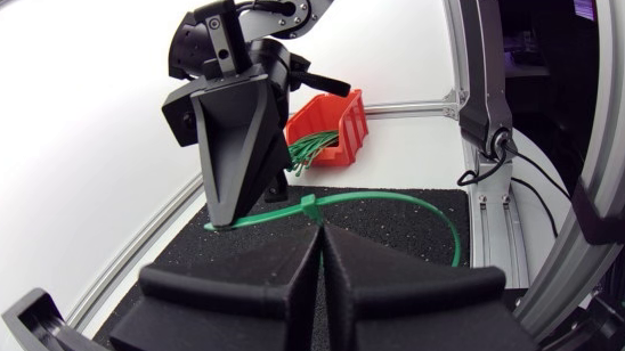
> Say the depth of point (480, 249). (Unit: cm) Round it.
~28 centimetres
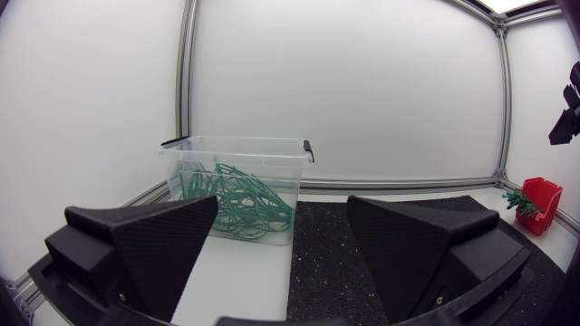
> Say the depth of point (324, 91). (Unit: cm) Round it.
~59 centimetres
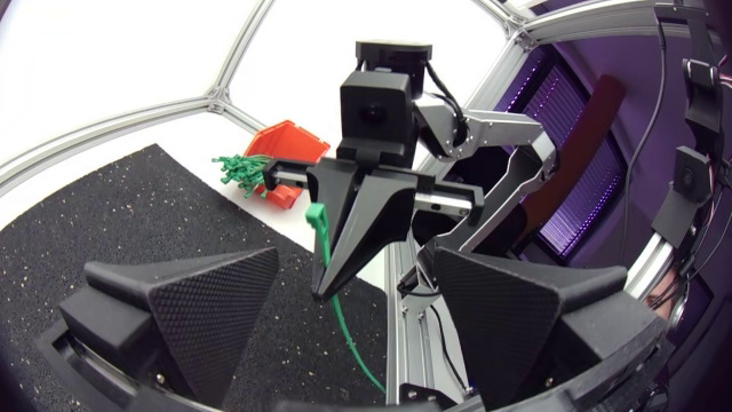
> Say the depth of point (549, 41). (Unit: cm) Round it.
~50 centimetres
